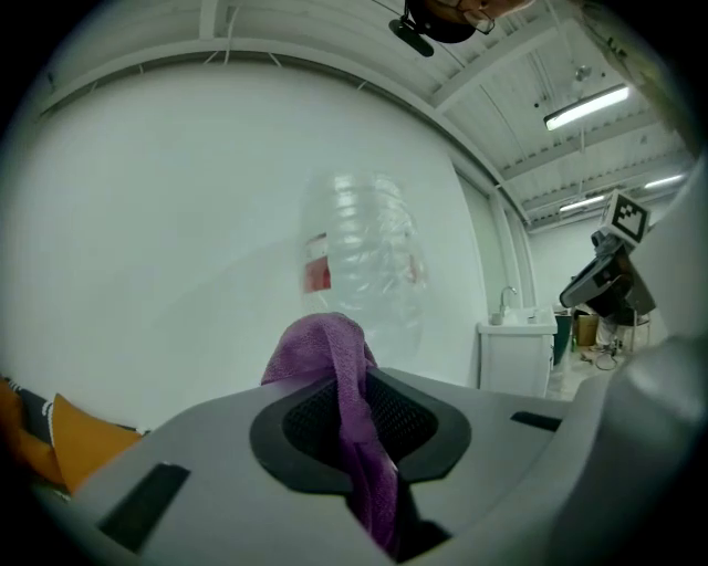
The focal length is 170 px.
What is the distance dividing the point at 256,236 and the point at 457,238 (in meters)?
1.27

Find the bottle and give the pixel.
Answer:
(366, 265)

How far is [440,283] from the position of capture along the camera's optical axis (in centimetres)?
91.2

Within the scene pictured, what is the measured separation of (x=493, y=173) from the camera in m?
1.96

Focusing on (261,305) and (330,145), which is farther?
(330,145)

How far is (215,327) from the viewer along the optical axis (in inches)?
16.29

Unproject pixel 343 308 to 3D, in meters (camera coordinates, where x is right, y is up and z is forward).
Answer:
(-0.016, -0.043, 0.282)

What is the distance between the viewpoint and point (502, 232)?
2.28 m

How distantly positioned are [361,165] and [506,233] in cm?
300.9

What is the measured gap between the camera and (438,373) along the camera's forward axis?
79.8 centimetres

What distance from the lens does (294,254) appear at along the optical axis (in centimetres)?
56.0

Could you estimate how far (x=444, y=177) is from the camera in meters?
1.21

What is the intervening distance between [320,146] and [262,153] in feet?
0.94

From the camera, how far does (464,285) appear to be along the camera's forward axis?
3.412 feet

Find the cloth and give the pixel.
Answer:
(343, 410)

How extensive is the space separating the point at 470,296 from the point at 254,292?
4.288 feet

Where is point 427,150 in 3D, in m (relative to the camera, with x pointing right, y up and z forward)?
(0.669, 1.200, 1.190)

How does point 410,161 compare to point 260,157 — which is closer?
point 260,157

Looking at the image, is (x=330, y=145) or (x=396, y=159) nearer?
(x=330, y=145)
